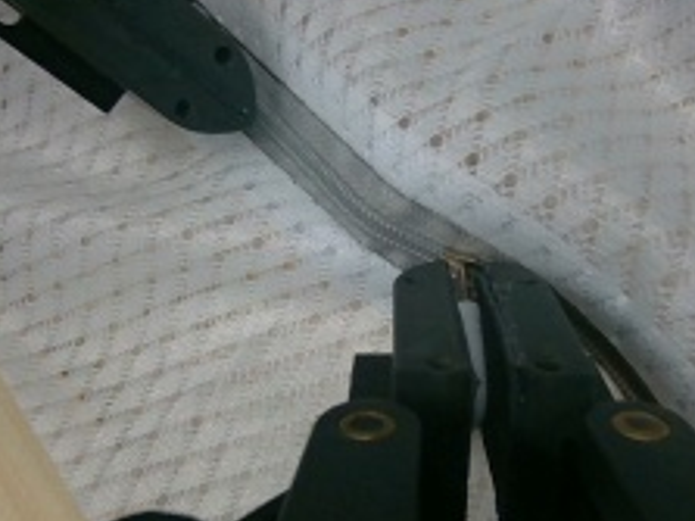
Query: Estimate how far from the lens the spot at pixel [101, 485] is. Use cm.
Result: It's about 13.5 centimetres away.
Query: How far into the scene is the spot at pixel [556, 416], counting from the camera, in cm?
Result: Its depth is about 7.2 centimetres.
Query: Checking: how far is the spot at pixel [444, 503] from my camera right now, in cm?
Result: Estimated at 7.5 centimetres.
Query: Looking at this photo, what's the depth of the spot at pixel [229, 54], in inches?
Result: Its depth is about 4.6 inches.
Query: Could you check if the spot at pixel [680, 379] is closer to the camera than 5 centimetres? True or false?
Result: False
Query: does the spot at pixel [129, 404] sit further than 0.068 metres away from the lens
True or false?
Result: True
